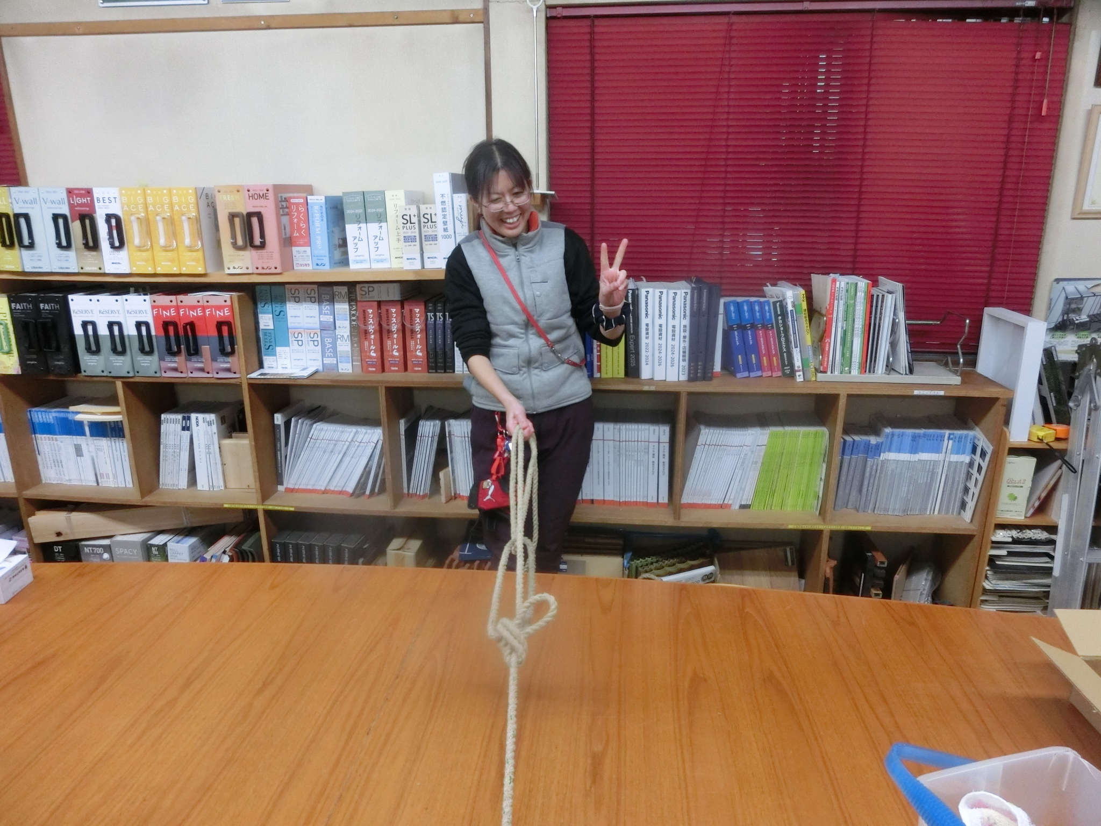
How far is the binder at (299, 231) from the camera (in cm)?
267.0
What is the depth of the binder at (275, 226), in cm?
256.6
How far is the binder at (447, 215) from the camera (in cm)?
253.5
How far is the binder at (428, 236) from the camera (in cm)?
254.1
